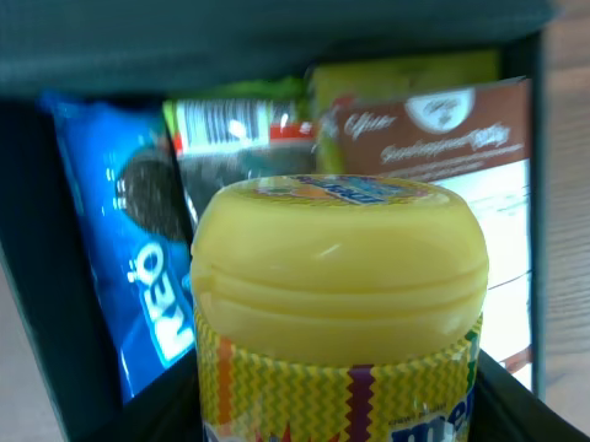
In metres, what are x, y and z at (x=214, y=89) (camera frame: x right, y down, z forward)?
(-0.035, -0.057, 0.178)

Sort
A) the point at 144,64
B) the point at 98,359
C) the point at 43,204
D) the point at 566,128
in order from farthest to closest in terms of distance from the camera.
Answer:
the point at 566,128, the point at 98,359, the point at 43,204, the point at 144,64

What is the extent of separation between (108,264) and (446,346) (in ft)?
0.508

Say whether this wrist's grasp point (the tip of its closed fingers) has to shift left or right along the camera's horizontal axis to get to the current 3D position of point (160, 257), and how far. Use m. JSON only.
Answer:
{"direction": "left", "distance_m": 0.067}

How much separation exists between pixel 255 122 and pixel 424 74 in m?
0.076

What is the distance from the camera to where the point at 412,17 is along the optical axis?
0.128 meters

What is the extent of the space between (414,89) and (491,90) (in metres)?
0.032

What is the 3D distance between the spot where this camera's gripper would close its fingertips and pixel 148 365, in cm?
12.3

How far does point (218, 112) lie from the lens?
0.592 ft

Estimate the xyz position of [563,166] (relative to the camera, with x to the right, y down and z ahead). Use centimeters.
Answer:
(16.0, -3.3, 22.3)

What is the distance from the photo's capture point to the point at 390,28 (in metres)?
0.128

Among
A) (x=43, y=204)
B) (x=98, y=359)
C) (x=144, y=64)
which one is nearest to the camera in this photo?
(x=144, y=64)

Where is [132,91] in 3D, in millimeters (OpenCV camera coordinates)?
(-62, -50, 160)

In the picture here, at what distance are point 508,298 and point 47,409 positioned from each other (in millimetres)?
255

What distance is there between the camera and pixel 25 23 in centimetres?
12.7

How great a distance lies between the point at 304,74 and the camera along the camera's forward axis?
6.71 inches

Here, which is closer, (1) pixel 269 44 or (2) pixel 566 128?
(1) pixel 269 44

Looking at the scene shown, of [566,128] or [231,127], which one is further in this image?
[566,128]

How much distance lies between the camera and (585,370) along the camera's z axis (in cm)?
25.8

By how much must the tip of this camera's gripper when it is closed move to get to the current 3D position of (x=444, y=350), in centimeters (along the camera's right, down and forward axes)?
(1.5, -1.3, -3.4)

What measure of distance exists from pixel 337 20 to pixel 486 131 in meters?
0.063

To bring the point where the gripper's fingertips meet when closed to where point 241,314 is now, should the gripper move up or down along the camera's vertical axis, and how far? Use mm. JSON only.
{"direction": "up", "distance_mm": 20}

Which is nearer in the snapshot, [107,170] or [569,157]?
[107,170]

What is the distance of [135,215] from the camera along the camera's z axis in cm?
17.3

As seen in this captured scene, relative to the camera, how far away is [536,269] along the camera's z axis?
14.7cm

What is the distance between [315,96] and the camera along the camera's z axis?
0.155m

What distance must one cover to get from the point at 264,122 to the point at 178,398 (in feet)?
0.441
